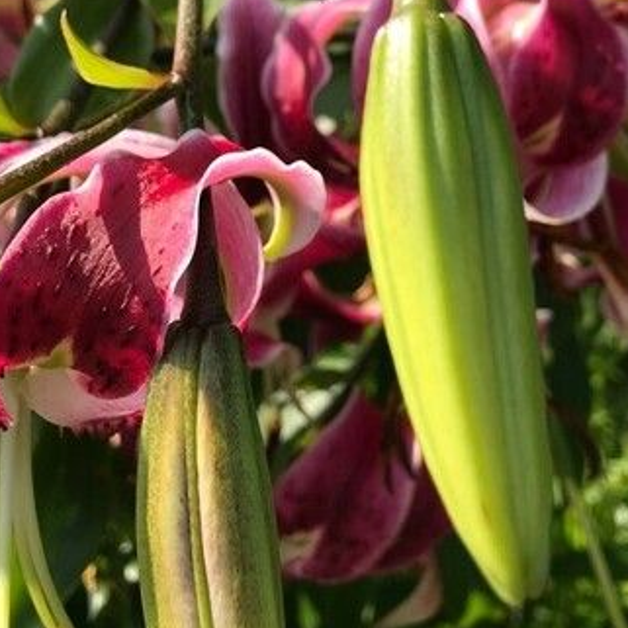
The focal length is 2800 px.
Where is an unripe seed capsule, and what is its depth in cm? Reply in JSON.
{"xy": [460, 290], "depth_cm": 36.9}
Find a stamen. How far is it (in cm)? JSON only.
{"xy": [42, 568], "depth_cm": 48.0}
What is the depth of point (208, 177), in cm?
43.5
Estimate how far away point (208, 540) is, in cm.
38.9
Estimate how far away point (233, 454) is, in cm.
39.1
